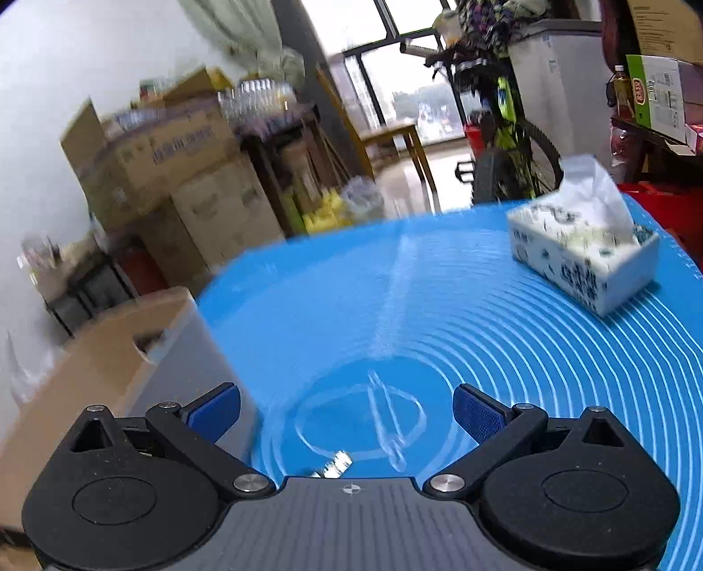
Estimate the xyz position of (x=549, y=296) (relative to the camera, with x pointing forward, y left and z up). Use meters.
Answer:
(0.257, -0.174, -0.007)

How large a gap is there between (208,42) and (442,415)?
2227 mm

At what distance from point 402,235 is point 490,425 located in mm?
375

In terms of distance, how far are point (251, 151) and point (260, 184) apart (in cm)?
13.6

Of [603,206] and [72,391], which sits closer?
[603,206]

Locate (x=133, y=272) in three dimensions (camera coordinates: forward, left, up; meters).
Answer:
(0.937, 0.724, 0.058)

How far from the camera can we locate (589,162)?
227 mm

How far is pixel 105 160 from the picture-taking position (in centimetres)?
65.6

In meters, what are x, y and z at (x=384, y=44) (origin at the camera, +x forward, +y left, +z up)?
(2.335, -0.277, 2.105)

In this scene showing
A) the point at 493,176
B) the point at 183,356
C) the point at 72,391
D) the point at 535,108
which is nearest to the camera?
the point at 183,356

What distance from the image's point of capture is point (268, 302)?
0.426 meters

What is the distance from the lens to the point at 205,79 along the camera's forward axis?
936mm

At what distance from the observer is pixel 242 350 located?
0.355 meters

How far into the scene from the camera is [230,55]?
60.86 inches

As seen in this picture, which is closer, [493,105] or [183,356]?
[183,356]

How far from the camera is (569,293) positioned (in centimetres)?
24.3

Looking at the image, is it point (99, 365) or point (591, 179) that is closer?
point (591, 179)

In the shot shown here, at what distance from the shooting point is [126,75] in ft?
3.960

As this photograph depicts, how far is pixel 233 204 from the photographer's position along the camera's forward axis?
1007 millimetres

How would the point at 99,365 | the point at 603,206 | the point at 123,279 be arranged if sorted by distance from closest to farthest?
1. the point at 603,206
2. the point at 99,365
3. the point at 123,279

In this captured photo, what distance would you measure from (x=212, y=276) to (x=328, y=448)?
2.726ft

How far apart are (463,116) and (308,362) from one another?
2.968 metres

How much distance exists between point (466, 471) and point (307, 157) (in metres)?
1.700
